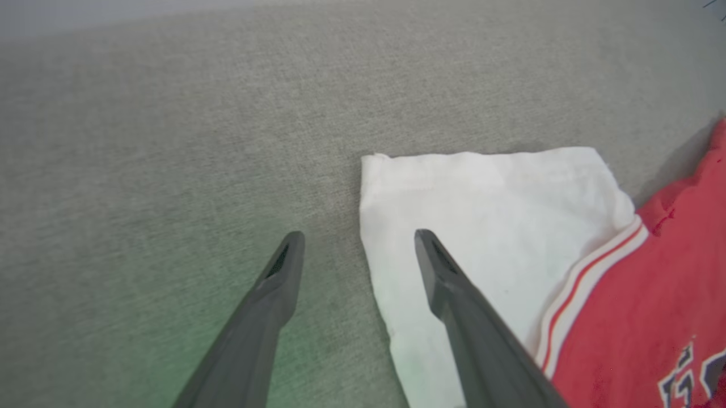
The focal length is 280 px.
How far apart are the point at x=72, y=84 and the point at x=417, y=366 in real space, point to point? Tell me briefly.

About 239 millimeters, straight-line.

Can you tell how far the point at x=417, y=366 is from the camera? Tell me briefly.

The point at x=417, y=366 sits about 143 millimeters away.

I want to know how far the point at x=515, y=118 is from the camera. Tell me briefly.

209 millimeters.

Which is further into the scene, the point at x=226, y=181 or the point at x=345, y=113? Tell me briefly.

The more distant is the point at x=345, y=113.

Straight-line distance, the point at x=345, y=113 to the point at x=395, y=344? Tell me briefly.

It comes to 140 millimeters.

